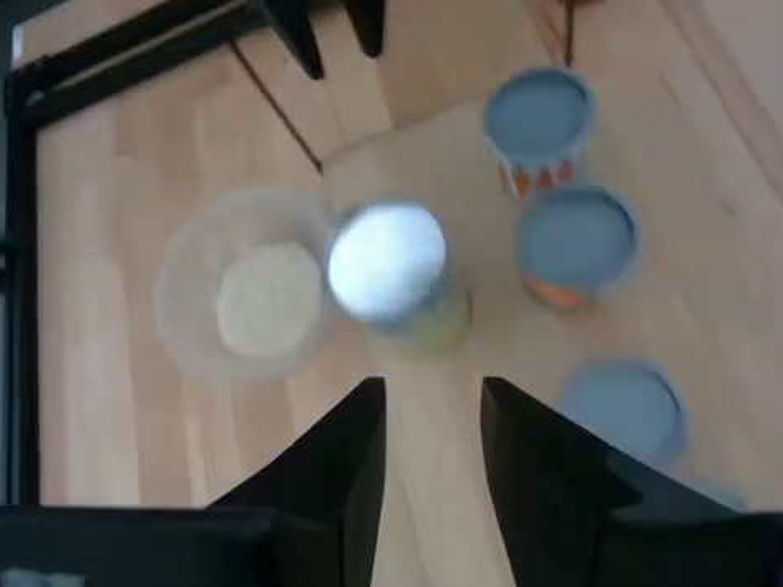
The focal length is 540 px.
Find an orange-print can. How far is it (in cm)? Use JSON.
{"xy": [539, 110], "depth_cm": 31.8}
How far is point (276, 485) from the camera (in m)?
0.063
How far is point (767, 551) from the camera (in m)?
0.036
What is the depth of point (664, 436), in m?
0.275
